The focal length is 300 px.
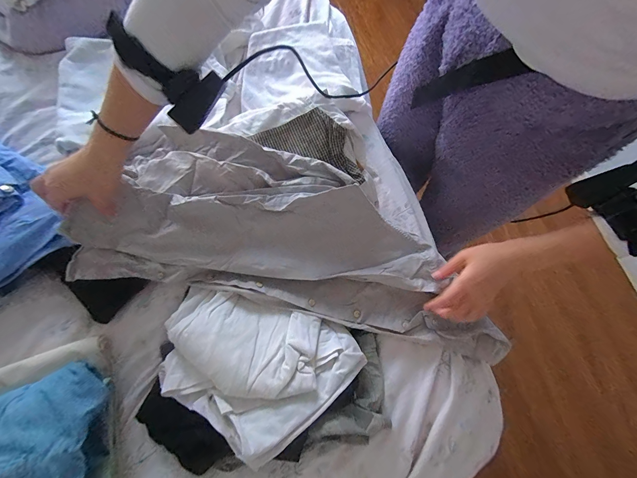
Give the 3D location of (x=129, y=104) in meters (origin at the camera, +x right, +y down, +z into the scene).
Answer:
(-0.213, -0.151, 0.332)

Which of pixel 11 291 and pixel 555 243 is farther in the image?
pixel 11 291

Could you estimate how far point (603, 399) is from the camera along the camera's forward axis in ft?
3.47

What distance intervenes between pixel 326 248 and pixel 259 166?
178 millimetres

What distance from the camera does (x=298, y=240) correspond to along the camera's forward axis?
1.574 ft

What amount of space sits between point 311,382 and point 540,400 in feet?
3.97

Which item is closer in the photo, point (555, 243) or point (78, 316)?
point (555, 243)

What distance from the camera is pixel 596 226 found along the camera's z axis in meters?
0.36

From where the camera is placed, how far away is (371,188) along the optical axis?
556 mm

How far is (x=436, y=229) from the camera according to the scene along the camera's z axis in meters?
0.64

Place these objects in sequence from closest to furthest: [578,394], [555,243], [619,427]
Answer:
[555,243] → [619,427] → [578,394]

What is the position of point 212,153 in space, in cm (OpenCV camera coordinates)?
(-17.6, -14.3, 49.4)

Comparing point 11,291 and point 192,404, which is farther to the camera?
point 11,291

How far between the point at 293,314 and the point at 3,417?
0.39 metres

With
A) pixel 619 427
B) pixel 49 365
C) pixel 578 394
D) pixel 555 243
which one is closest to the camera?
pixel 555 243

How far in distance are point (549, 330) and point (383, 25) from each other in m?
1.76

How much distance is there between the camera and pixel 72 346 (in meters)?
0.46

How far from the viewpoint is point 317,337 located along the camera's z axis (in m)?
0.46

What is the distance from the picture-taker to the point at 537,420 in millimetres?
1116

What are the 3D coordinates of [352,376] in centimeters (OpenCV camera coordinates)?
(5.0, 20.5, 44.2)

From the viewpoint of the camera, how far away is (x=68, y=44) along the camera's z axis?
0.57 metres

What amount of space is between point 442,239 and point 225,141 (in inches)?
18.88

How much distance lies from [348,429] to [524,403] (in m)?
1.12
